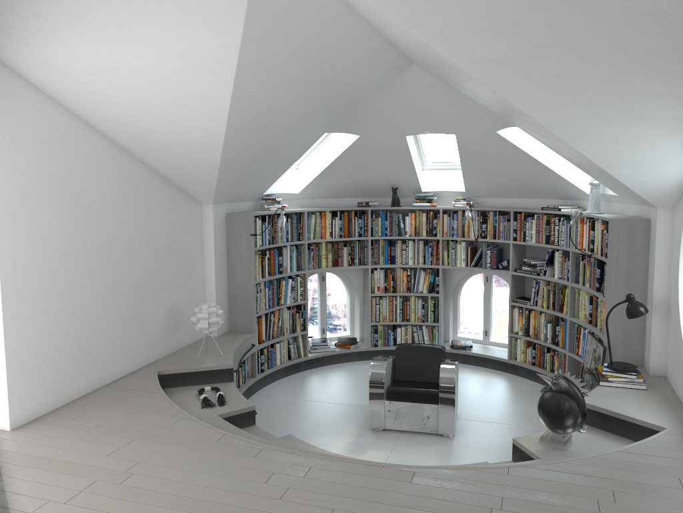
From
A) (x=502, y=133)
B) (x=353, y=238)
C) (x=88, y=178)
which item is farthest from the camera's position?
(x=353, y=238)

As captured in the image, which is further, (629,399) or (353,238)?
(353,238)

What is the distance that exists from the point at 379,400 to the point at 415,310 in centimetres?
267

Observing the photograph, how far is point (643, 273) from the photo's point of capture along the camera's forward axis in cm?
541

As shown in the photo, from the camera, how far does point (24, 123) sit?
4210mm

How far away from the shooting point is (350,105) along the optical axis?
5.91 m

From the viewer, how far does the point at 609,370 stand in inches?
199

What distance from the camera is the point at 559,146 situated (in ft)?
16.3

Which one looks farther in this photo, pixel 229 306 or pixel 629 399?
pixel 229 306

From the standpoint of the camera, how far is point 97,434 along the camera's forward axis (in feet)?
13.4

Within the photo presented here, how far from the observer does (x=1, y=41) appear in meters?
3.77

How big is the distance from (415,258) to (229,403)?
369cm

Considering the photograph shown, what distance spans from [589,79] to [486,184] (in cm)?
407

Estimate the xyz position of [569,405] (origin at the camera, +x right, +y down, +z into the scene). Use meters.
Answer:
(1.59, 1.16, 4.11)

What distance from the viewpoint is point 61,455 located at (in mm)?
3794

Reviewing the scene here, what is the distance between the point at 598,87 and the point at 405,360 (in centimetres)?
349

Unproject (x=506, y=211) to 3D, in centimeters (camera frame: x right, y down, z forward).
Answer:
(211, -35, 757)

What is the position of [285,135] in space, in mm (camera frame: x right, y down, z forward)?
(-535, -981, 5613)

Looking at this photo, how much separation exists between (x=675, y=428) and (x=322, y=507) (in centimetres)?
262

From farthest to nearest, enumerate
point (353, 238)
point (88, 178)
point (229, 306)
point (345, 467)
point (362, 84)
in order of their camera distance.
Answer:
1. point (353, 238)
2. point (229, 306)
3. point (362, 84)
4. point (88, 178)
5. point (345, 467)

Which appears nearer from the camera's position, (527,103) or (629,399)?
(527,103)

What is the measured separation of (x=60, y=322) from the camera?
15.0 ft

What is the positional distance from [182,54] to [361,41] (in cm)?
147
